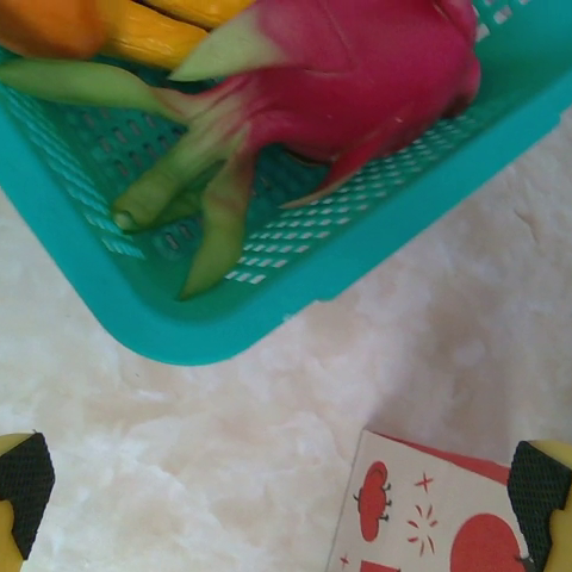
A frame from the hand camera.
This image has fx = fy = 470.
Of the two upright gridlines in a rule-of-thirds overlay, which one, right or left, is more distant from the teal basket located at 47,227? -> right
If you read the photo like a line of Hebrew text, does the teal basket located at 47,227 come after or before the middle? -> after
